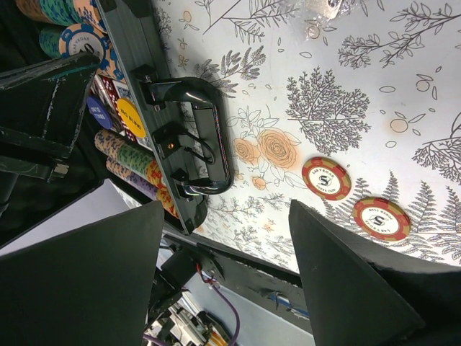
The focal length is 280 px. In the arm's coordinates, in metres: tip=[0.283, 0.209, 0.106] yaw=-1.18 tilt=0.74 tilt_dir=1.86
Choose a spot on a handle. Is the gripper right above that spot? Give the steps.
Handle: pixel (192, 90)
Going straight down, the gripper lands at: (316, 125)
Gap right in the image ≈ -0.100 m
Gap up in the image ≈ -0.001 m
Image right, in the arm's axes = (cos(yaw), sin(yaw)) = (cos(-1.18), sin(-1.18)) = (0.381, -0.925)
Image up, in the arm's axes = (-sin(yaw), cos(yaw)) = (0.925, 0.381)
Move = gap right × image right + gap up × image up = -0.100 × (0.381, -0.925) + (-0.001) × (0.925, 0.381) = (-0.039, 0.092) m
Target = tip + move = (0.283, 0.209) + (-0.039, 0.092) = (0.244, 0.301) m
Length of the move = √((-0.039)² + 0.092²) = 0.100 m
Lined up (within 0.02 m)? 0.100 ≥ 0.02, so no
